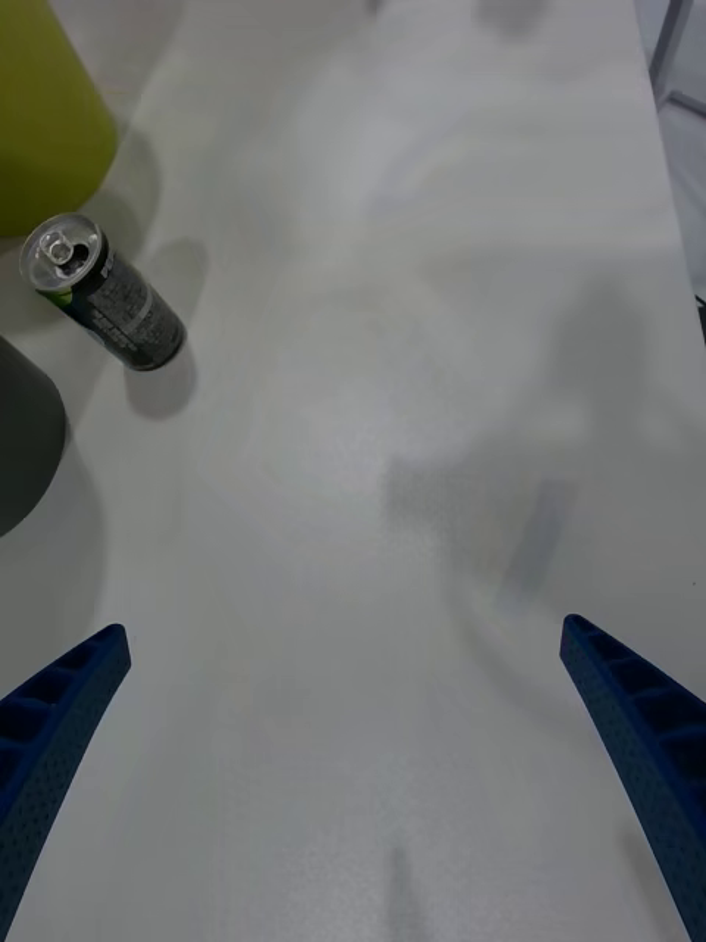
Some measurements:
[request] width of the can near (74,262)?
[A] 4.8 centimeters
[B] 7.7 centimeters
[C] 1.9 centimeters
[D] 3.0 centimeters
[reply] A
